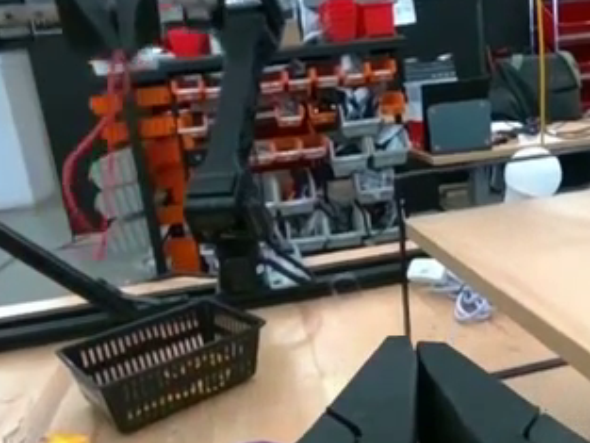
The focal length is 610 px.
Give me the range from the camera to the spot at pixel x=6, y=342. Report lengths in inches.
About 28.0 inches.
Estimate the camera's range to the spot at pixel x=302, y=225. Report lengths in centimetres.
About 227.4 centimetres.
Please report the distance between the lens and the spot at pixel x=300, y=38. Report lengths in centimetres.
About 220.6 centimetres.
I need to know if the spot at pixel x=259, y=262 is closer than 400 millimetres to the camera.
No.
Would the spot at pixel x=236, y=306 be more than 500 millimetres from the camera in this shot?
Yes.
